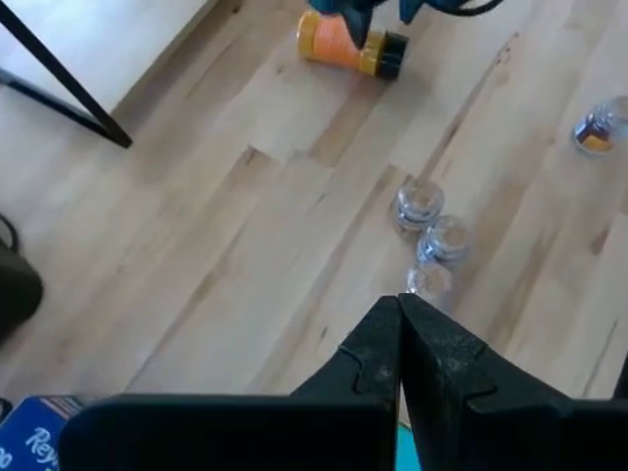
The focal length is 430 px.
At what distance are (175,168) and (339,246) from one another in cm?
18.1

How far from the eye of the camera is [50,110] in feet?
1.52

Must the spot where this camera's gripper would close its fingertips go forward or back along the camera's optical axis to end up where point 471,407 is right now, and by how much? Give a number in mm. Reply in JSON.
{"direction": "back", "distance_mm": 54}

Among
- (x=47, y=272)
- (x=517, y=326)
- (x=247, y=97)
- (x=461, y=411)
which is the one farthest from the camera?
(x=247, y=97)

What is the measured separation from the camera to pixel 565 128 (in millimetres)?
424

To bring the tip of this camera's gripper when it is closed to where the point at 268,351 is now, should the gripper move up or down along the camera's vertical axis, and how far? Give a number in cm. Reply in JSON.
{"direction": "down", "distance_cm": 8.1}

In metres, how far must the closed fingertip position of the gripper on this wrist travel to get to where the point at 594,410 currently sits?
0.08

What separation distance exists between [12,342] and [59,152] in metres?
0.18

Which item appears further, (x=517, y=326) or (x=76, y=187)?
(x=76, y=187)

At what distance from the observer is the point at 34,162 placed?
44.5 cm

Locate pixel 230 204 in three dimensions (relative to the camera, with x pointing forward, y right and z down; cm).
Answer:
(41.8, -7.9, -3.0)

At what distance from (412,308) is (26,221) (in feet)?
1.46

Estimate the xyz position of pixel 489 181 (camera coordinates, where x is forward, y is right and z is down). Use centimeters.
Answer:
(40.9, 17.6, -5.4)

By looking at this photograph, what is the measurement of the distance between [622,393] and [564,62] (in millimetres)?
351

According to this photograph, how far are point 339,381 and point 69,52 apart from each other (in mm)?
478

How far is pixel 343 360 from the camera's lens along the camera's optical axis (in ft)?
0.22

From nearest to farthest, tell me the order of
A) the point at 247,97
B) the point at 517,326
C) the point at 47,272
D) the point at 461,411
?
the point at 461,411 < the point at 517,326 < the point at 47,272 < the point at 247,97

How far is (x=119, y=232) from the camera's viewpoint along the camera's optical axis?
0.42 m

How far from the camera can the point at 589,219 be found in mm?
391

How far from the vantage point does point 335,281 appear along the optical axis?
388 millimetres

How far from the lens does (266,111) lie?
0.45 meters

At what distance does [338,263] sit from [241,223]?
10.0cm

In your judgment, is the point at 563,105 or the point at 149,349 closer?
the point at 149,349

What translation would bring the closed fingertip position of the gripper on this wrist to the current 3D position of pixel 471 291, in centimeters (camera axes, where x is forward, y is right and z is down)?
(26.9, 12.4, 3.1)

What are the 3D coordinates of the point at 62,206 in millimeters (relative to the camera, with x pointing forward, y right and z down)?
(428, -240, -28)

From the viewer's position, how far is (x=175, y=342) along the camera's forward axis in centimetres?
38.0
